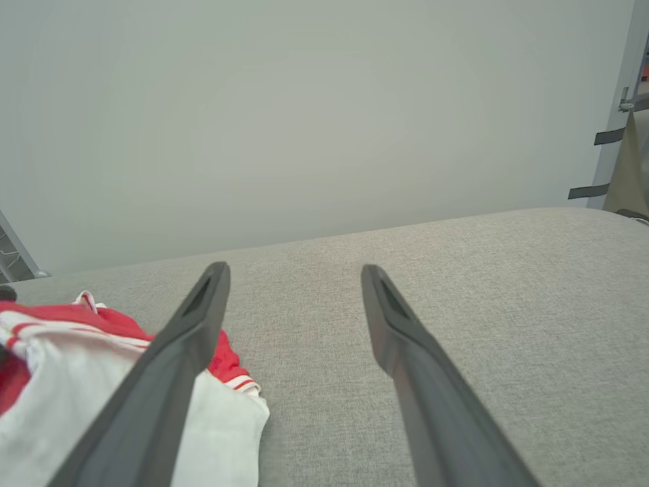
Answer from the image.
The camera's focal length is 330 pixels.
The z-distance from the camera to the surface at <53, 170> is 594 mm.
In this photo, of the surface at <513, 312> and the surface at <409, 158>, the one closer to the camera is the surface at <513, 312>.
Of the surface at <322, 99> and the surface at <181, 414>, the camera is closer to the surface at <181, 414>.
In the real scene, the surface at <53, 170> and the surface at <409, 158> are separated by 676 mm, point to point.
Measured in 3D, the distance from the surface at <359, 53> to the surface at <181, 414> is 535 mm.
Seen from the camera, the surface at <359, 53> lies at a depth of 493 mm.
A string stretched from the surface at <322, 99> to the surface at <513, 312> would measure 404 mm.
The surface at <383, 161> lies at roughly 580 mm from the camera.
